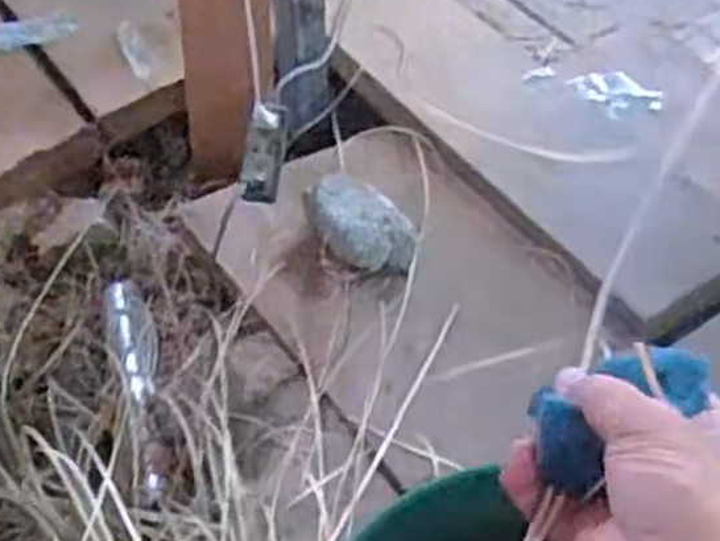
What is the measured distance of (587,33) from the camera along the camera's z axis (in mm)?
1471

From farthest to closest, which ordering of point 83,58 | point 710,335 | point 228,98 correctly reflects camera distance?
point 83,58 → point 228,98 → point 710,335

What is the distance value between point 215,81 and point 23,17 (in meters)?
0.393

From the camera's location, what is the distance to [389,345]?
108.8 centimetres

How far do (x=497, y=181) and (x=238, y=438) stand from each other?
447mm

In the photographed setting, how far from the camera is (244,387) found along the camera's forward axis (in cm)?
107.8

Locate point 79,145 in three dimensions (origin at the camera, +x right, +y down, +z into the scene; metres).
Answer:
(-0.360, -0.160, 1.339)

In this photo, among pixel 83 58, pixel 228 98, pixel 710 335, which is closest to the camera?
pixel 710 335

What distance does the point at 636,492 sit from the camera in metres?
0.381

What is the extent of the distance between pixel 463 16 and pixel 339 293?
0.536m

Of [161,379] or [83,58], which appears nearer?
[161,379]

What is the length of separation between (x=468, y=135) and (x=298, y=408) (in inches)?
16.84

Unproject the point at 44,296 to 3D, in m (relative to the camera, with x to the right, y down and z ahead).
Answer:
(-0.385, 0.031, 1.281)

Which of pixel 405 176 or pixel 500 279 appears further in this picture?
pixel 405 176

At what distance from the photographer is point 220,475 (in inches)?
38.77

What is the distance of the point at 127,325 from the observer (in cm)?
119.5

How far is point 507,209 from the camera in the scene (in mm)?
1214

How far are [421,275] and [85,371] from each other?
0.386 metres

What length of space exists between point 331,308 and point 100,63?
529mm

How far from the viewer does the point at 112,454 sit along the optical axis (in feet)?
3.446

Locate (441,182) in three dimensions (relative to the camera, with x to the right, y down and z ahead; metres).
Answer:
(0.097, -0.105, 1.253)

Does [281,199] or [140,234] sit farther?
[140,234]

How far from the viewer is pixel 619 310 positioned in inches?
44.80
